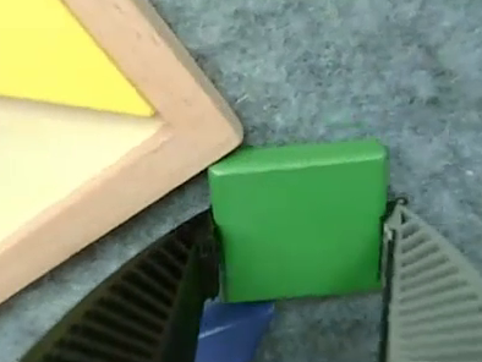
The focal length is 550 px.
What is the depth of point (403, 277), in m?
0.098
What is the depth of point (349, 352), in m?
0.138
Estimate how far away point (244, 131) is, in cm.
11.3
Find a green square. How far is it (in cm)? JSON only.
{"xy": [297, 209], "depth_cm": 10.9}
